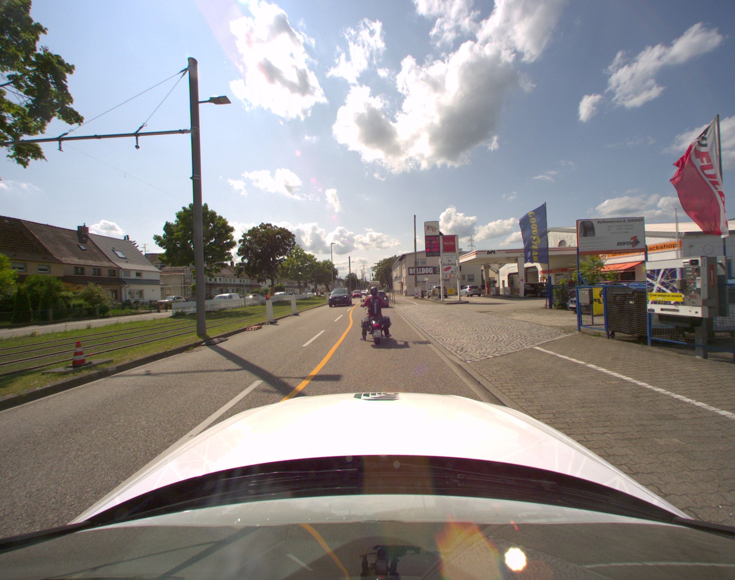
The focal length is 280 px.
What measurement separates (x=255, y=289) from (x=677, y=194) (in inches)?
2839

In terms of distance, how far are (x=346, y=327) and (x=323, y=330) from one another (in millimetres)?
1061

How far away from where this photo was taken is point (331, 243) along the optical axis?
4144cm

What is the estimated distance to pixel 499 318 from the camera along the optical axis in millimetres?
11519

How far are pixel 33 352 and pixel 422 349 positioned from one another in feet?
39.3

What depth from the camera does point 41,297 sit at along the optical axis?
70.3ft

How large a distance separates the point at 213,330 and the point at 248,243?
106 ft

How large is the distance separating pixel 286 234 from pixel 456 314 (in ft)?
119

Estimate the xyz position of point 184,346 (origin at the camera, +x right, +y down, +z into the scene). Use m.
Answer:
(-5.58, 1.70, 8.17)

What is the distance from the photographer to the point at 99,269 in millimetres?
33627

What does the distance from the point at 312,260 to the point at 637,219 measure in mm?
56369

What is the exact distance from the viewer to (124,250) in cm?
4018

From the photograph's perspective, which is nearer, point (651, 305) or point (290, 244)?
point (651, 305)

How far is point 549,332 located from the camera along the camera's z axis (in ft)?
26.1

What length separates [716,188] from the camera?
7750mm

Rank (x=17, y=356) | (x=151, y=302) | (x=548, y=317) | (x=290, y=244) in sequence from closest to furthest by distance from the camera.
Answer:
(x=17, y=356)
(x=548, y=317)
(x=151, y=302)
(x=290, y=244)

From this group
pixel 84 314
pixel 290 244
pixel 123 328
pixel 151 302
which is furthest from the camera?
pixel 290 244

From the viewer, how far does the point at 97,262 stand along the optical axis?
33785 mm

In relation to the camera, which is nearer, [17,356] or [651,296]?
[651,296]

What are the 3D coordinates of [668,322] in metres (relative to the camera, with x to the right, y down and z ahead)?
(5.60, 0.64, 5.20)

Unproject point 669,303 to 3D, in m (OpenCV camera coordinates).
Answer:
(5.54, 0.27, 5.14)

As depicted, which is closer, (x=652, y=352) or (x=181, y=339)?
(x=652, y=352)

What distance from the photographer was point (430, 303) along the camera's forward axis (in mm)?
24121
